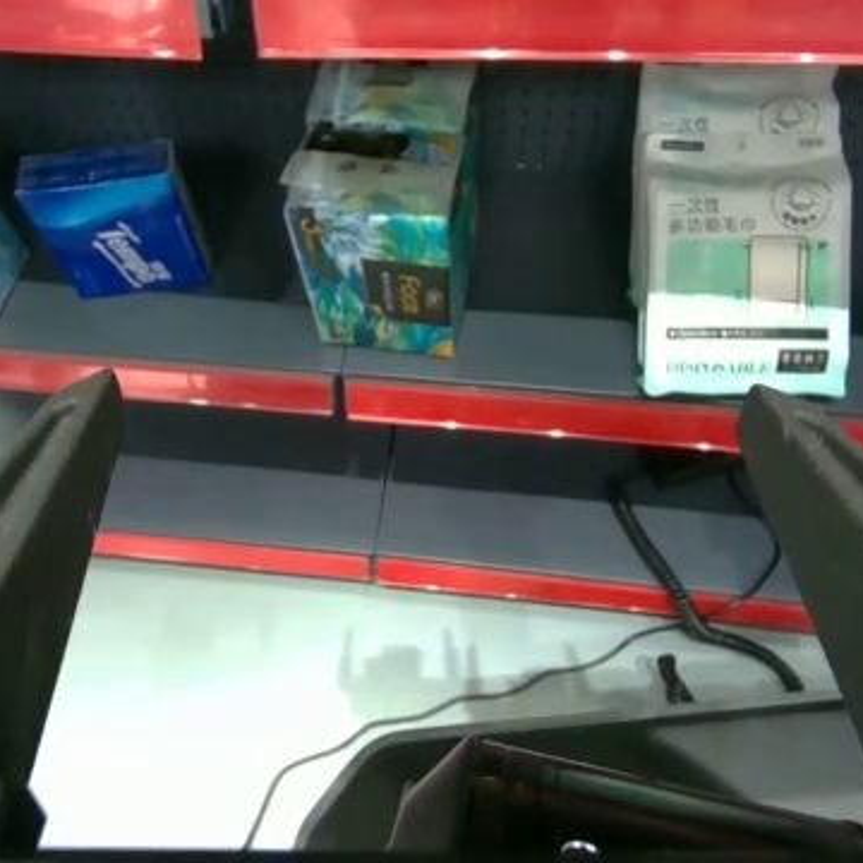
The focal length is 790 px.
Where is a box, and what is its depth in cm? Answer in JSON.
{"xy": [104, 200], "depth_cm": 71.6}
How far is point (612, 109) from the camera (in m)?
0.811
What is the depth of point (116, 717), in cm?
115.5
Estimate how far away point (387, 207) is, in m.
0.603
